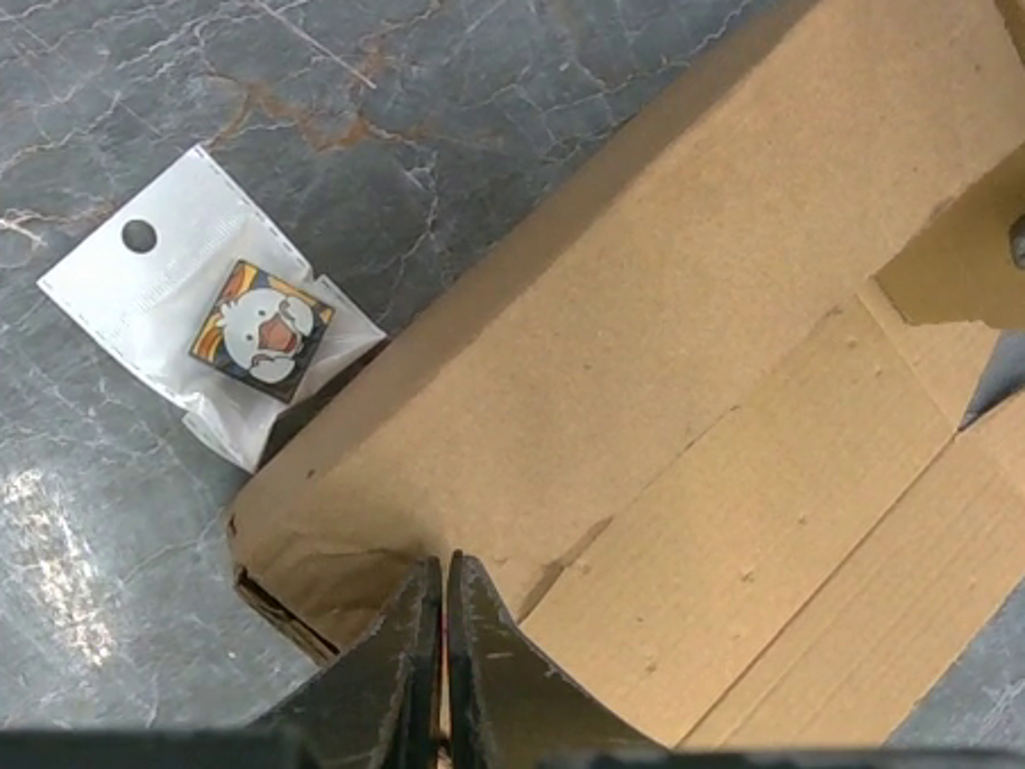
From the middle of the image, which direction, right or left, should a sideways sweep go so that it meets the box @ (679, 409) on its way to the border?
=> right
If the small packet @ (184, 284) swapped spots with whatever lies at the centre of the frame, would the small packet @ (184, 284) head right or left?
=> right
